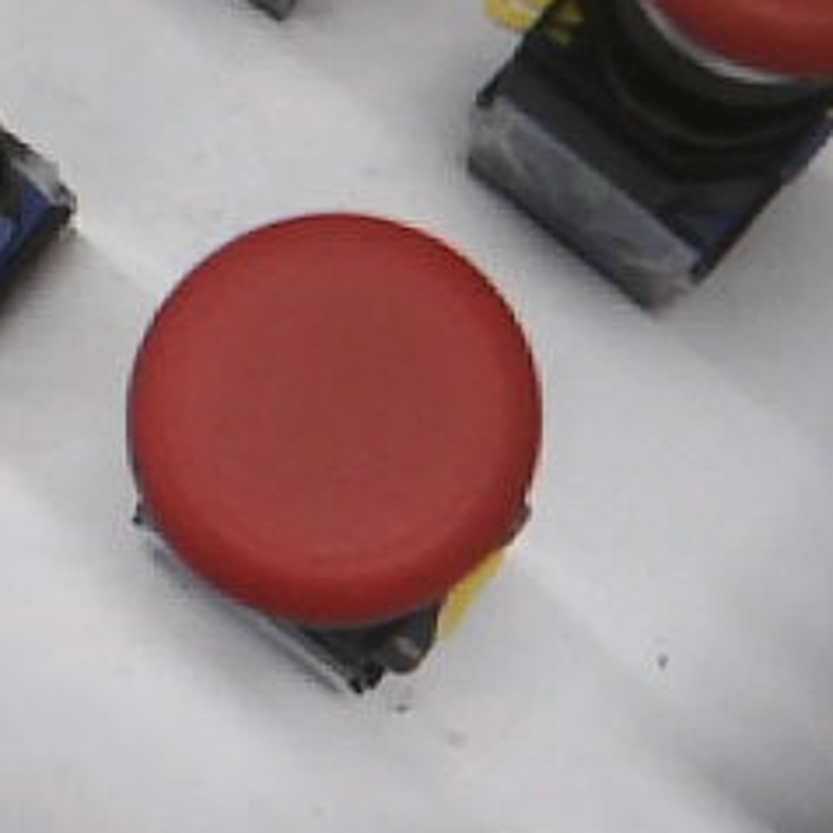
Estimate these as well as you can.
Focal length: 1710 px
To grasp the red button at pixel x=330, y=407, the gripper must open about 37 mm.
